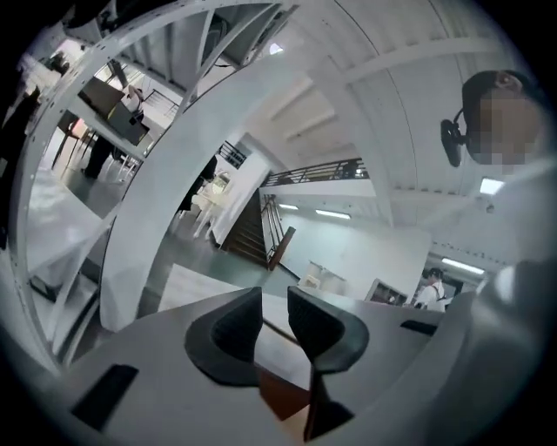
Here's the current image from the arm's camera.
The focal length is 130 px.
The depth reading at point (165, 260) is 1.21 meters.
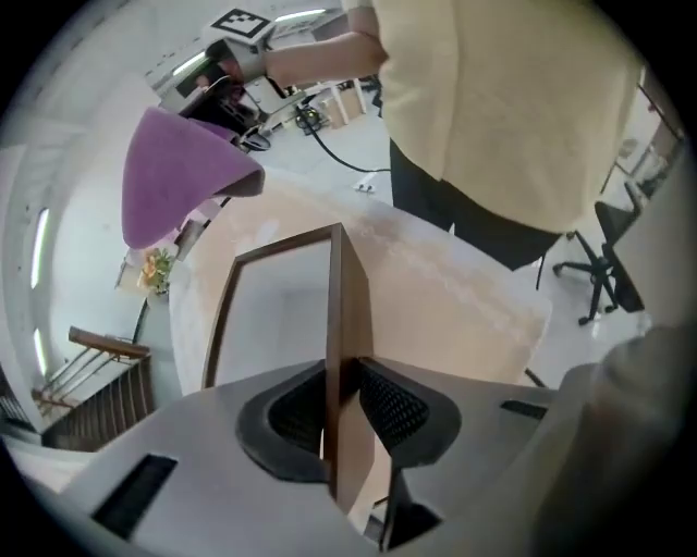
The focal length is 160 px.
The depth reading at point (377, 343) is 0.14 meters.
